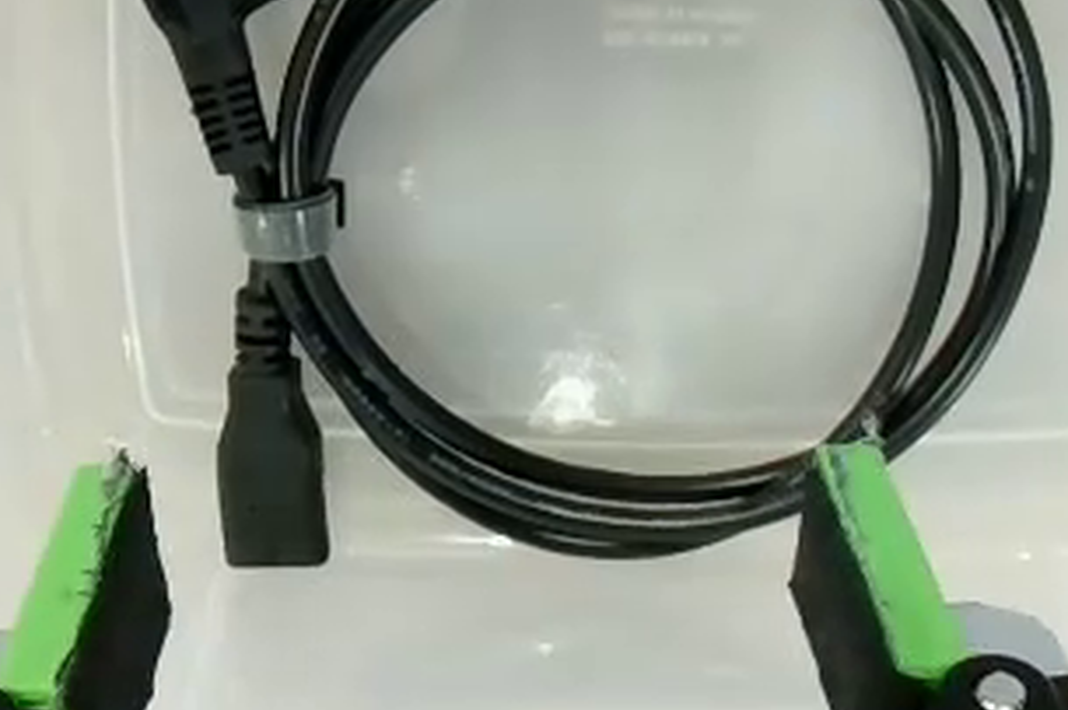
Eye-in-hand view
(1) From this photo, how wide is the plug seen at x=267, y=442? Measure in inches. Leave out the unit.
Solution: 0.8
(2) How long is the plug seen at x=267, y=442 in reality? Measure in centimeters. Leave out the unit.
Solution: 6.1
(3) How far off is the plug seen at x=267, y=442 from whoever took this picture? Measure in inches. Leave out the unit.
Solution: 10.3
